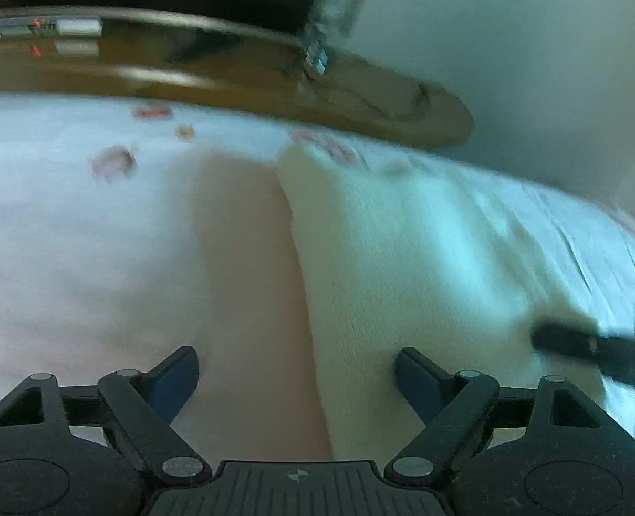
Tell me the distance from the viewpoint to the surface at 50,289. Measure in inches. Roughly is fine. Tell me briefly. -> The depth is 5in.
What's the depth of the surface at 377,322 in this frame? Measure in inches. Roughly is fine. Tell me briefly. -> It's 6in away.
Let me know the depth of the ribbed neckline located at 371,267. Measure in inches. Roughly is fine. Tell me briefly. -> I don't see any ribbed neckline in this image.
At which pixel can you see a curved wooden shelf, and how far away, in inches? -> 204,70, 23in
